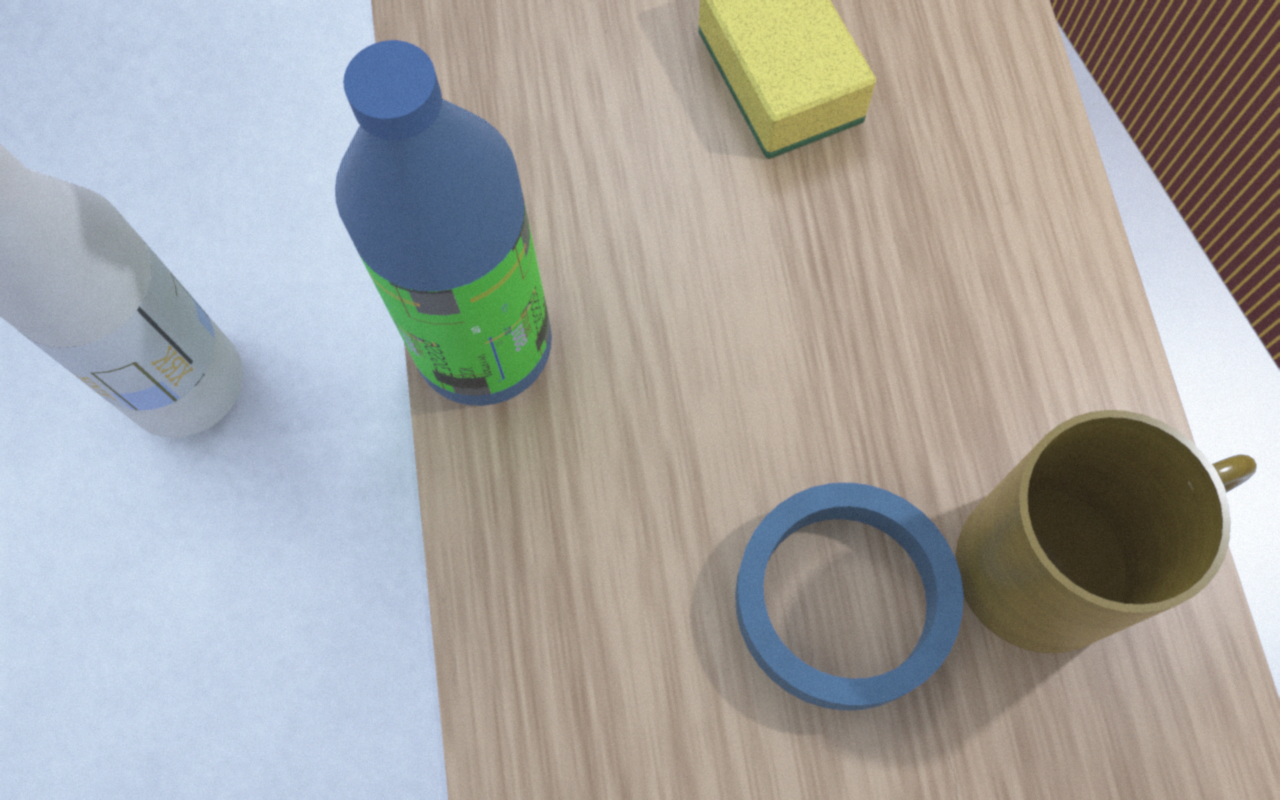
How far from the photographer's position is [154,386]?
0.528m

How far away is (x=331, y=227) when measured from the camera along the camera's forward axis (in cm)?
62.3

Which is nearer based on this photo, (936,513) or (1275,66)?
(936,513)

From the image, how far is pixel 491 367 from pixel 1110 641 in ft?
1.000

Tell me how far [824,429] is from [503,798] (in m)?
0.224

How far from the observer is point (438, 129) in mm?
411

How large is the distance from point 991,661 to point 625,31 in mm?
378

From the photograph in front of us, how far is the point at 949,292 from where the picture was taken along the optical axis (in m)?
0.603

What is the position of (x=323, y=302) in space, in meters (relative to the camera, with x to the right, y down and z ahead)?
(-0.160, -0.049, 0.609)

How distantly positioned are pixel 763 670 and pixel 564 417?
15.2cm

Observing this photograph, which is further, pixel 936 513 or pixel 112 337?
pixel 936 513

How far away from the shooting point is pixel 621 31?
65.9cm

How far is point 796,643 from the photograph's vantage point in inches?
21.45

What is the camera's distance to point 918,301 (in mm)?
601

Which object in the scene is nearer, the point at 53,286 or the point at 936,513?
the point at 53,286

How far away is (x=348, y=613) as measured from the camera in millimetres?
555

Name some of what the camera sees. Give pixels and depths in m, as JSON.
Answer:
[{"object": "mug", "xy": [1099, 531], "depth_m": 0.556}]

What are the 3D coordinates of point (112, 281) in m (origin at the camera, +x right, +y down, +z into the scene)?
(-0.201, -0.045, 0.460)
